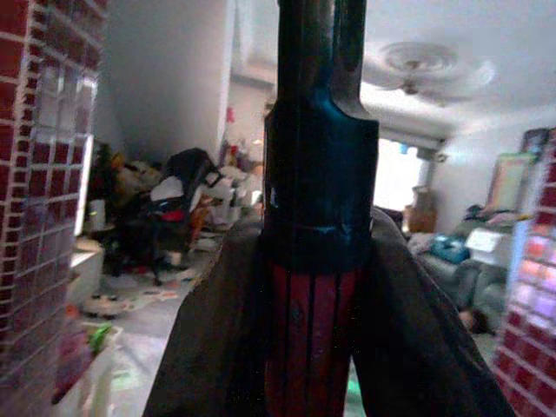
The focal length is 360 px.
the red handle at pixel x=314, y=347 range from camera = 7.4 centimetres
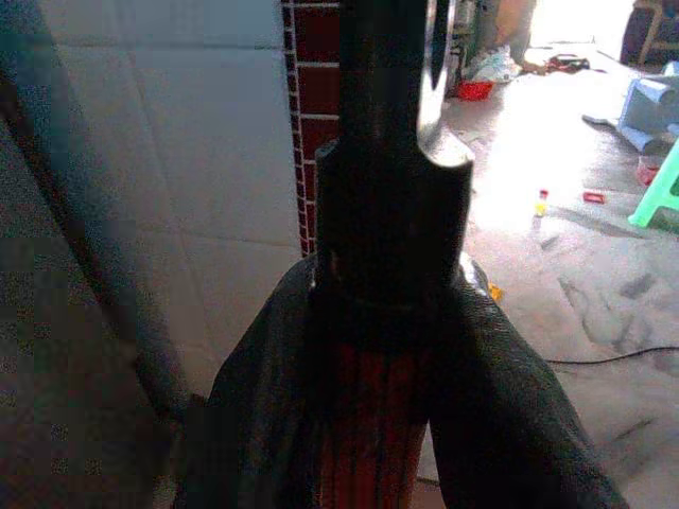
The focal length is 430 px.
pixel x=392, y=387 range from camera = 7.4 centimetres
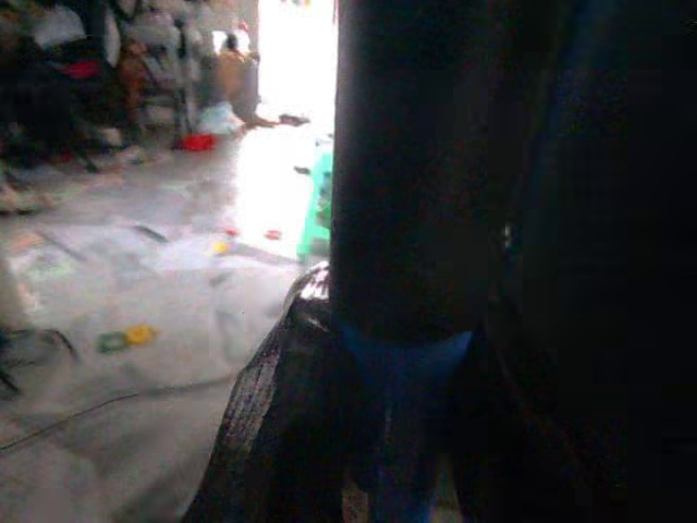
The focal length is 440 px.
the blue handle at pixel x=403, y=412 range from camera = 7.0 centimetres
